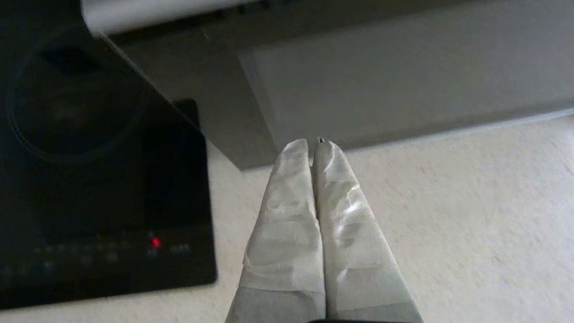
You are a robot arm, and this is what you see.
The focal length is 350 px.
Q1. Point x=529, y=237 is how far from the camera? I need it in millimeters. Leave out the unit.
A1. 345

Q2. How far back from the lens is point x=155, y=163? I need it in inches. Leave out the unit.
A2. 16.0

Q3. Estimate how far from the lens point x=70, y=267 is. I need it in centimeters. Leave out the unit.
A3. 38.7

